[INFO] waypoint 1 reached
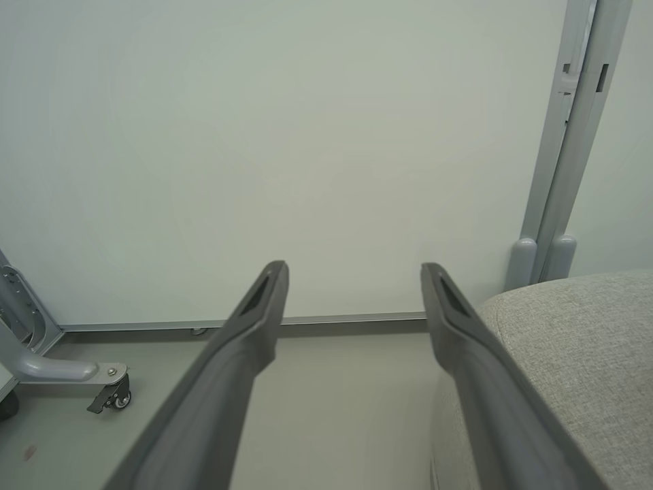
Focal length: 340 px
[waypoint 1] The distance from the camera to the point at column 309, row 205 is 54 centimeters.
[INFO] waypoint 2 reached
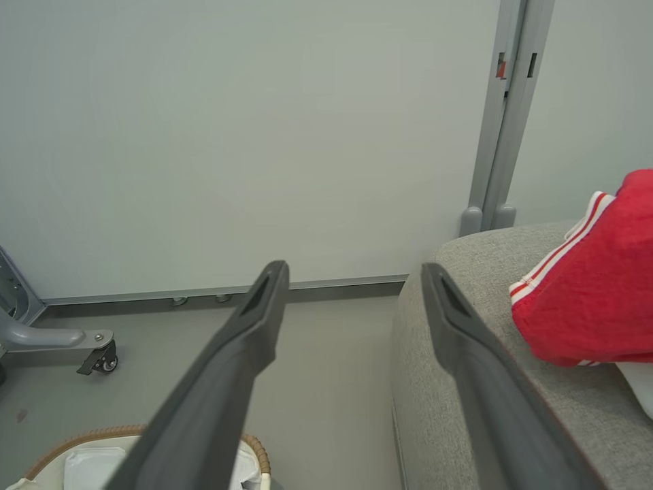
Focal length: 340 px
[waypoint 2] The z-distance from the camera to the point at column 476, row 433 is 7 centimeters.
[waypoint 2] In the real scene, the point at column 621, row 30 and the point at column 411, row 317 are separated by 55 centimeters, point to point.
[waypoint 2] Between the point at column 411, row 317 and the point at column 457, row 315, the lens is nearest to the point at column 457, row 315.
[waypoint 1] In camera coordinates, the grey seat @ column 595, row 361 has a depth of 22 centimeters.
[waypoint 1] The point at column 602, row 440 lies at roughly 18 centimeters from the camera.
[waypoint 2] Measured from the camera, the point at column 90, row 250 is 68 centimeters away.
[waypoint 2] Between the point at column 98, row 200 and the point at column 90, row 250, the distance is 12 centimeters.
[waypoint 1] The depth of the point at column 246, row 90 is 45 centimeters.
